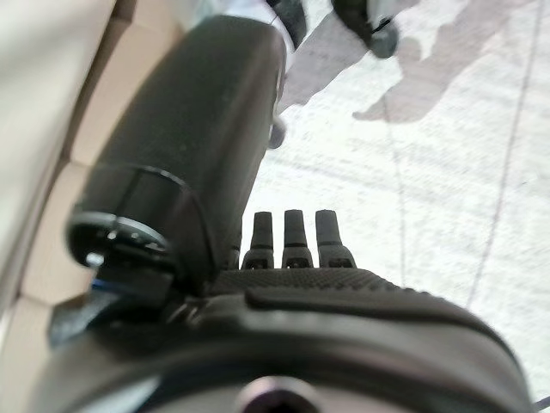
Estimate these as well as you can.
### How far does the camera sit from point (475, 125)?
Roughly 551 mm.

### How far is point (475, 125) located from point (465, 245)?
Roughly 256 mm.

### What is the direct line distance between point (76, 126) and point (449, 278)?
Roughly 737 mm.

